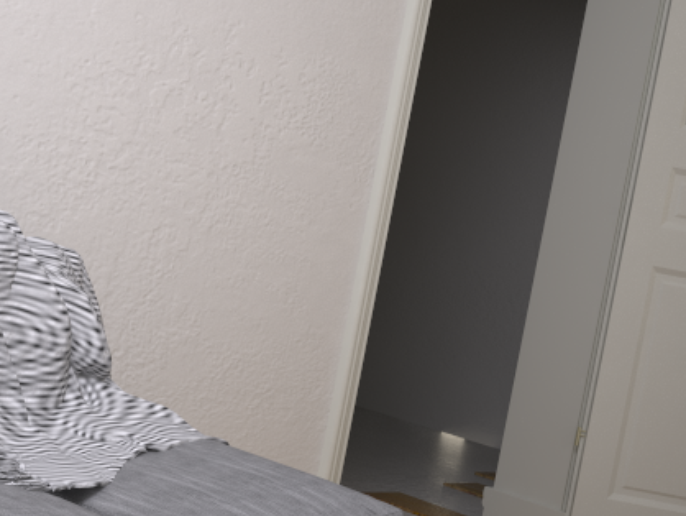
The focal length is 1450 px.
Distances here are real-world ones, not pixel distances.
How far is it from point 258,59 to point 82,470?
4.95 feet

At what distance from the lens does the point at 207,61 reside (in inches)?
132

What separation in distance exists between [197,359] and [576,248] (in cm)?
176

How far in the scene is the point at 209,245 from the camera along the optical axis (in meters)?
3.44

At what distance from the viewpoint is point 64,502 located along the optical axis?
206cm

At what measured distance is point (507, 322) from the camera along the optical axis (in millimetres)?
7178

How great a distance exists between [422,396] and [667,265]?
2.95 meters

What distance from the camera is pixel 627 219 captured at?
4.68 meters

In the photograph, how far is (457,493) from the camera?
18.4ft

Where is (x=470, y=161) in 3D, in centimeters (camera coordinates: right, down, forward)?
(64, -49, 744)

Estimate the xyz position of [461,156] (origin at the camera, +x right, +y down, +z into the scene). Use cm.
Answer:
(60, -52, 747)

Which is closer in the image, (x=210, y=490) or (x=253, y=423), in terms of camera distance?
(x=210, y=490)

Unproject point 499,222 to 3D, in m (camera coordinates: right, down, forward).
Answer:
(0.77, -0.18, 7.28)

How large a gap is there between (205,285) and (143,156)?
0.38m

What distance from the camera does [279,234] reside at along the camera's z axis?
3611 mm

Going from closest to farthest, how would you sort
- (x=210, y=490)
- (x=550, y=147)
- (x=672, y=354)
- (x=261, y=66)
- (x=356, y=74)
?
1. (x=210, y=490)
2. (x=261, y=66)
3. (x=356, y=74)
4. (x=672, y=354)
5. (x=550, y=147)

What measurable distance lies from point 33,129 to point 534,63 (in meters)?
4.56

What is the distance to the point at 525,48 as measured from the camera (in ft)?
23.9

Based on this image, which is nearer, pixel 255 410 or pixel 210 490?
pixel 210 490

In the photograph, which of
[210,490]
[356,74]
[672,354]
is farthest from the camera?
[672,354]

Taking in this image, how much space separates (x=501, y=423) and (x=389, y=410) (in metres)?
0.70

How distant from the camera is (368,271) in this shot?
12.6 feet

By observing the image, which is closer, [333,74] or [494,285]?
[333,74]
